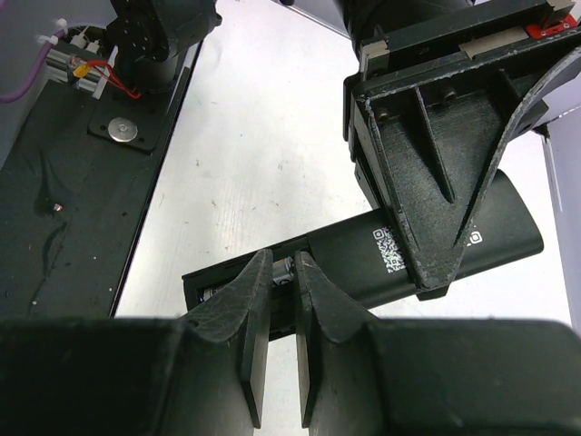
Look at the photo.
* **depth at the small battery located at (282,270):** 5.7 inches
* **camera range to the surface at (408,253):** 5.4 inches
* **camera depth of the surface at (290,404):** 14.8 inches
* **sensor-to-surface at (238,303) distance:** 3.5 inches
* **the surface at (539,316) camera range:** 22.8 inches
* **camera depth of the black remote control located at (354,257):** 5.7 inches
* **line length the surface at (238,303) to the black remote control located at (354,257):** 2.7 inches
